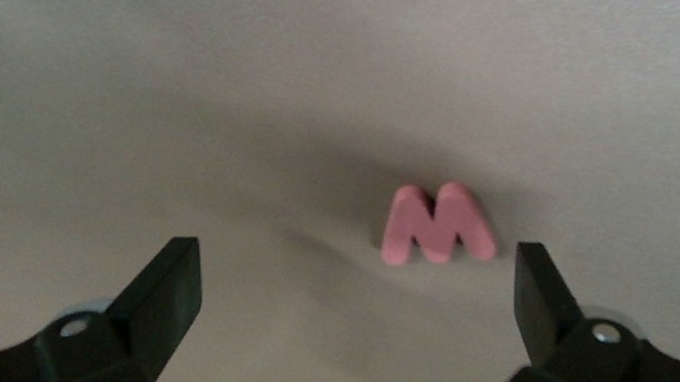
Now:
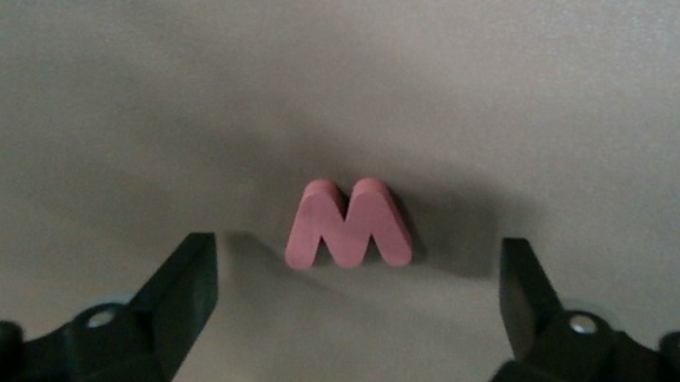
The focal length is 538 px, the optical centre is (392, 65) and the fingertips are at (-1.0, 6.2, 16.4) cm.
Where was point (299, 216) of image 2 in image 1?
[392, 218]
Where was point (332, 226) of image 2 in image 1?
[422, 226]
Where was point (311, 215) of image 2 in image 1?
[403, 217]
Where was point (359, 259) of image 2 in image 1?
[448, 255]
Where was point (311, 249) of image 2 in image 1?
[405, 247]
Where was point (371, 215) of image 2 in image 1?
[456, 216]
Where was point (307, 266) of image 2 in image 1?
[401, 262]
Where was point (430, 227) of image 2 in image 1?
[505, 226]
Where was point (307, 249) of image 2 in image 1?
[401, 247]
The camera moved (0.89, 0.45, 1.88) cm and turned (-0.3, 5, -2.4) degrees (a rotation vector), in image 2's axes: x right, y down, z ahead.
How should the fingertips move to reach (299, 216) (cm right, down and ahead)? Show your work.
In image 1: (392, 218)
Lens distortion: small
With the camera's turn undone = (392, 218) rotated by (0.3, -5, 2.4) degrees = (339, 214)
Parallax in x = 339 - 299 = 40 px
Pixels from centre = 339 - 392 = -53 px
Depth = (focal length · move right - pixels from centre · move ahead) / parallax = (538 · 0.89 - (-53) · 1.88) / 40 = (478.82 - (-99.64)) / 40 = 578.46 / 40 = 14.5 cm
Right of the camera = (x - centre x) · depth / focal length = (299 - 392) · 14.5 / 538 = -2.5 cm
Down from the camera = (y - centre y) · depth / focal length = (216 - 65) · 14.5 / 538 = 4.1 cm
Offset = (right, down, depth) - fingertips = (-2.5, 4.1, 14.5) - (-1.0, 6.2, 16.4) = (-1.5, -2.1, -1.9) cm
Is that point where the fingertips would close? no
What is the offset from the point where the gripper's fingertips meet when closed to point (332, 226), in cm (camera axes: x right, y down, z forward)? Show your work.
In image 1: (422, 226)
Lens distortion: small
With the camera's turn undone = (422, 226) rotated by (0.3, -5, 2.4) degrees = (368, 223)
Parallax in x = 368 - 332 = 36 px
Pixels from centre = 368 - 392 = -24 px
Depth = (focal length · move right - pixels from centre · move ahead) / parallax = (538 · 0.89 - (-24) · 1.88) / 36 = (478.82 - (-45.12)) / 36 = 523.94 / 36 = 14.6 cm
Right of the camera = (x - centre x) · depth / focal length = (332 - 392) · 14.6 / 538 = -1.6 cm
Down from the camera = (y - centre y) · depth / focal length = (226 - 65) · 14.6 / 538 = 4.4 cm
Offset = (right, down, depth) - fingertips = (-1.6, 4.4, 14.6) - (-1.0, 6.2, 16.4) = (-0.6, -1.8, -1.8) cm
Is that point where the fingertips would close? no
